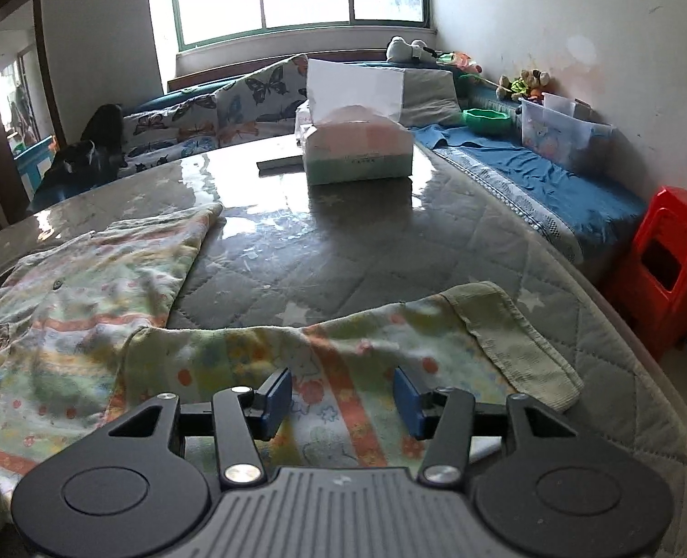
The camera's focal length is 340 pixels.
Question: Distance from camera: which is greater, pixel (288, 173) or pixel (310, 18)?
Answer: Pixel (310, 18)

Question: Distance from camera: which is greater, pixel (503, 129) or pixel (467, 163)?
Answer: Pixel (503, 129)

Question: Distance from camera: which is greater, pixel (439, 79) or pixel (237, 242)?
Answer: Pixel (439, 79)

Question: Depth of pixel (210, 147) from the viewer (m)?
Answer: 1.55 meters

